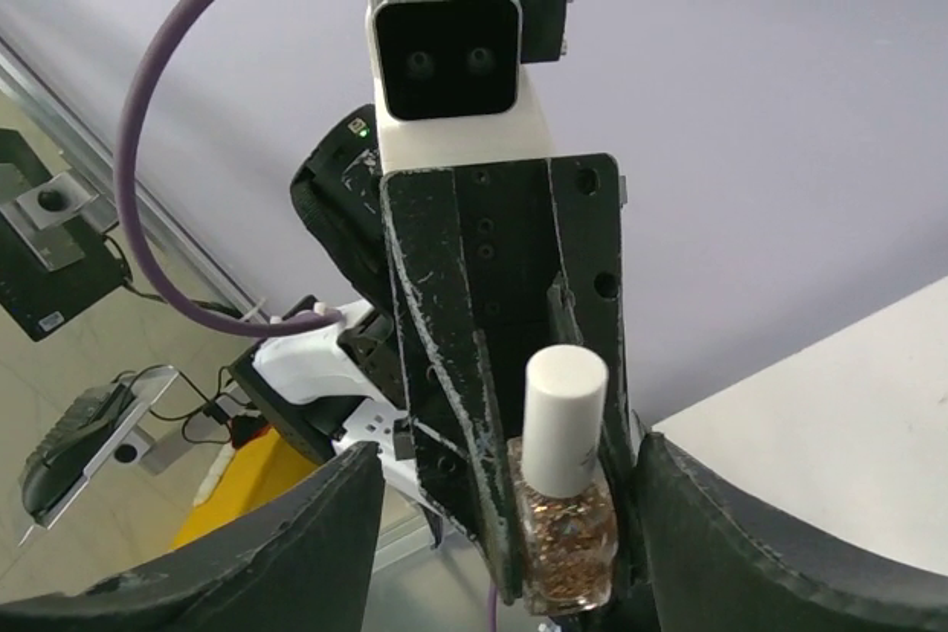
For the small polish bottle versus the white cap seen at (567, 374) in the camera frame, the vertical direction is down.
Looking at the white cap seen at (567, 374), you'd find the gripper off to the left in this shot.
As viewed by the camera, the small polish bottle sits, relative to the gripper fingers, on the right.
